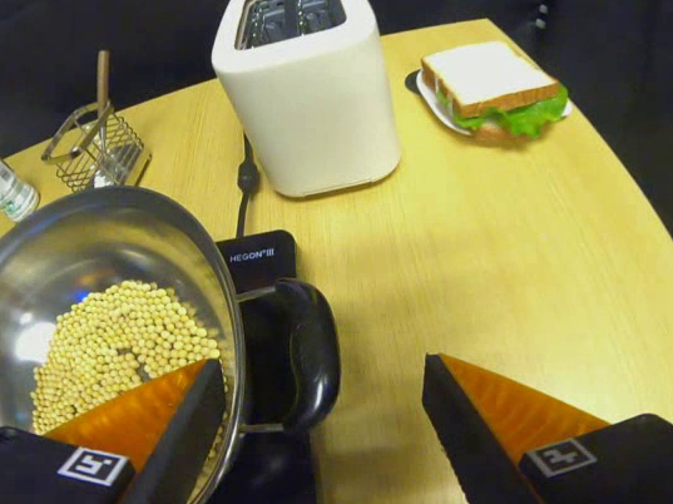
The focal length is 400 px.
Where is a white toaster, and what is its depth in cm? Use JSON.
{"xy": [303, 83], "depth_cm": 27.0}
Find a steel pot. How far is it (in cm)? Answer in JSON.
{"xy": [40, 296], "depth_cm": 26.2}
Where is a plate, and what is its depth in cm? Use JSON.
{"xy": [435, 104], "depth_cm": 39.0}
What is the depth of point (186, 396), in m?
0.11
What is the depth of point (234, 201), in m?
0.40
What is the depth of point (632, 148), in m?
0.67
